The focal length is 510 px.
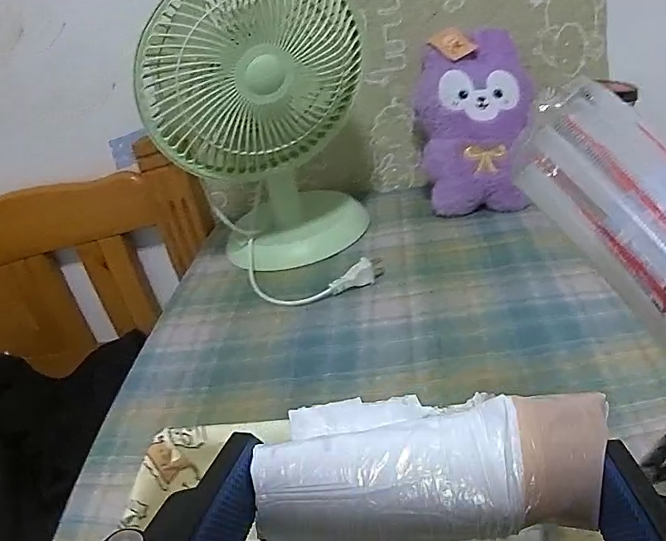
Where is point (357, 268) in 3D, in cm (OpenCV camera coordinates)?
(2.2, -0.2, 47.3)

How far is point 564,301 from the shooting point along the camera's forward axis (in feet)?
1.300

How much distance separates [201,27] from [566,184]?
1.213ft

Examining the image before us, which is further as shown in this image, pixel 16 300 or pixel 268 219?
pixel 16 300

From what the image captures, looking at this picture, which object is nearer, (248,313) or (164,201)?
(248,313)

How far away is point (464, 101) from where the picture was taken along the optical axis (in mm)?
526

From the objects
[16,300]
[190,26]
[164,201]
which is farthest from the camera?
[16,300]

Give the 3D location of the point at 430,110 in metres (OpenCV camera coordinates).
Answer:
(0.105, -0.182, 0.551)

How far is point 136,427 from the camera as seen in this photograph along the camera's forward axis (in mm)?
374

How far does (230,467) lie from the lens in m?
0.099

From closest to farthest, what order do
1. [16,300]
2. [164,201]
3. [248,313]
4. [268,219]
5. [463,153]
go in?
1. [248,313]
2. [463,153]
3. [268,219]
4. [164,201]
5. [16,300]

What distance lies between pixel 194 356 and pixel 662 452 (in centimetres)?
37.3

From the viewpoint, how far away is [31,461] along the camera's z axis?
63.2cm

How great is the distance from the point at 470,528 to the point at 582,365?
28.2 cm

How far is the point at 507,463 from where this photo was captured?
0.091m

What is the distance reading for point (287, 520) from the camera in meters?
0.100

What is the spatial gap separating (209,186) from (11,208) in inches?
13.55

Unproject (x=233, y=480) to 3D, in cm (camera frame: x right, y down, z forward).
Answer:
(-2.1, 4.2, 9.6)

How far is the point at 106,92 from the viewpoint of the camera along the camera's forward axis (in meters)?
0.628

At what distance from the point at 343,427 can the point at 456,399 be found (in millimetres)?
234

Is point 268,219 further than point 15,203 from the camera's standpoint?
No

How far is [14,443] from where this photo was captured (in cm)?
62.7

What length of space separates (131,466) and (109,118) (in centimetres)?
49.6
